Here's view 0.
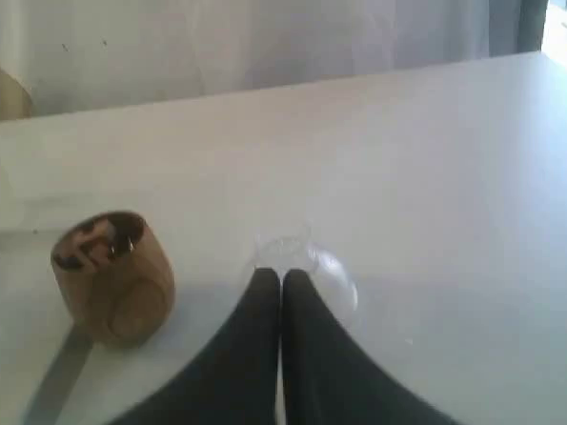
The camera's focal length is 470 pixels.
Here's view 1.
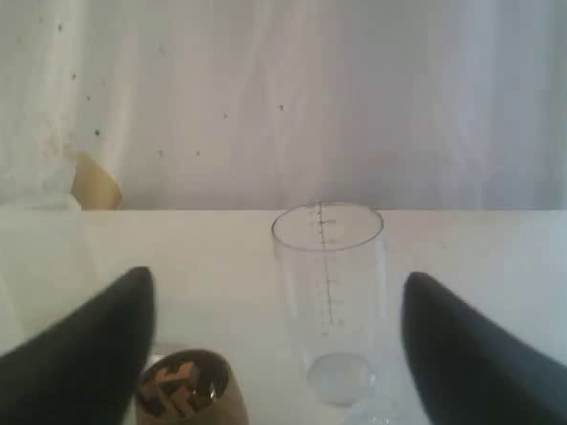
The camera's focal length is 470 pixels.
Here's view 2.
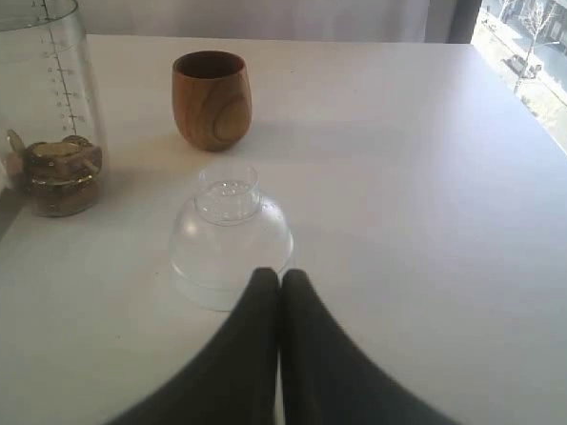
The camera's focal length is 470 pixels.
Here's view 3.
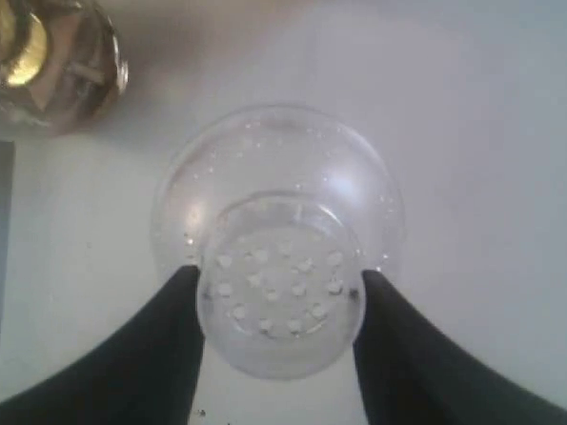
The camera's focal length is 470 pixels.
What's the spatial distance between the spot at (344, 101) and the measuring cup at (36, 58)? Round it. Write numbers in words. fifteen centimetres
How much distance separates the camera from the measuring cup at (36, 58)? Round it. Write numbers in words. twenty-one centimetres
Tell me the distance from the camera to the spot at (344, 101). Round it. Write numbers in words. twenty-six centimetres
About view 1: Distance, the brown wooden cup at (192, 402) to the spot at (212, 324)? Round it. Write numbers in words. eighteen centimetres
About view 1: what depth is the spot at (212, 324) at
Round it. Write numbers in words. forty-seven centimetres
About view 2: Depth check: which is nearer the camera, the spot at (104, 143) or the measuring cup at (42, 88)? the measuring cup at (42, 88)
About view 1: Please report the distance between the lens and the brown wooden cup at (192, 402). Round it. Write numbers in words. thirty centimetres
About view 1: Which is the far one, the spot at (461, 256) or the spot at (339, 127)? the spot at (339, 127)
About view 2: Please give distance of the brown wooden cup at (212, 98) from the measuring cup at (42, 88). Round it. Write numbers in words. fourteen centimetres
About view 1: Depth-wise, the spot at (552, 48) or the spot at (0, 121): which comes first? the spot at (552, 48)
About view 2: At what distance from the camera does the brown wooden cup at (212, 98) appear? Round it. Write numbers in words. forty centimetres
